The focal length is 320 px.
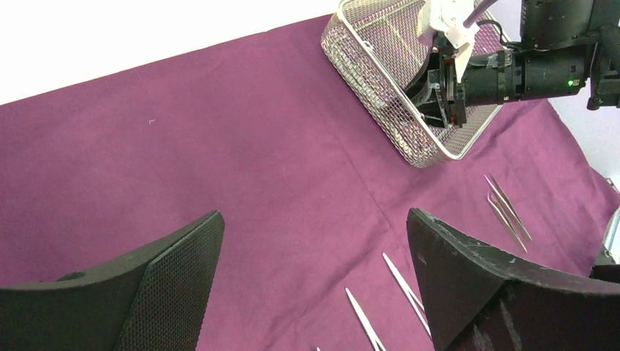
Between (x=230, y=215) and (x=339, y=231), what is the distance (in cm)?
12.6

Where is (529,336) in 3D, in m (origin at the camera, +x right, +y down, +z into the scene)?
(0.044, 0.033, 0.064)

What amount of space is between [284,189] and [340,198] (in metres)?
0.071

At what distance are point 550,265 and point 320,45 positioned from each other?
1.718 feet

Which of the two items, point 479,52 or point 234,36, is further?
point 479,52

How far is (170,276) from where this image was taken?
0.094 m

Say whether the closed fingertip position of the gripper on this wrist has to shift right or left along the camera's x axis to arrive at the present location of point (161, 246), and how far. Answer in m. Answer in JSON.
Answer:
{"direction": "left", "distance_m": 0.048}

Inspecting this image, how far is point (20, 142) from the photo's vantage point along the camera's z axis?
255 mm

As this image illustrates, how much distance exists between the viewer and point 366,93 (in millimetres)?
426

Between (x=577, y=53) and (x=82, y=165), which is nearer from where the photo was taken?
(x=82, y=165)

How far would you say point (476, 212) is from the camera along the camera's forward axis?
0.486m

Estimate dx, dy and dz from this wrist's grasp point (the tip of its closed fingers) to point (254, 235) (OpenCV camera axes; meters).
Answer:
(-0.061, 0.042, 0.170)

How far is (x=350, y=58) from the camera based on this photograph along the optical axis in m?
0.418

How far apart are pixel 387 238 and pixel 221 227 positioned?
28.8cm

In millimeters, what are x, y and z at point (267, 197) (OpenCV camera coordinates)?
(-51, 24, 338)

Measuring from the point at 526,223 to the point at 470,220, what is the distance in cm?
14.3

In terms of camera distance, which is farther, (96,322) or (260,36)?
(260,36)

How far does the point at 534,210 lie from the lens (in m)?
0.558

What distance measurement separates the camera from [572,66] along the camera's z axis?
30.2cm

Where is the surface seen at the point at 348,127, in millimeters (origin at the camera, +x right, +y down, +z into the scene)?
(44, -64, 420)

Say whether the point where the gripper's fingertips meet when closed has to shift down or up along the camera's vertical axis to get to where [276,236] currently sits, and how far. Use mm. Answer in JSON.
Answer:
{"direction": "down", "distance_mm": 44}

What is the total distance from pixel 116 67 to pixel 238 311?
26.5 centimetres

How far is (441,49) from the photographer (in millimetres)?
307

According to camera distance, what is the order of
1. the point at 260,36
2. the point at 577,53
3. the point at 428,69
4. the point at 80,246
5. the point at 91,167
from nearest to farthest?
the point at 80,246
the point at 91,167
the point at 577,53
the point at 428,69
the point at 260,36

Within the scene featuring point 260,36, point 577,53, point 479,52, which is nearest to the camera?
point 577,53

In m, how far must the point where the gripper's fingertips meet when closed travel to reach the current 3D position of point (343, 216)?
0.230

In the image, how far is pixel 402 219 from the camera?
414 millimetres
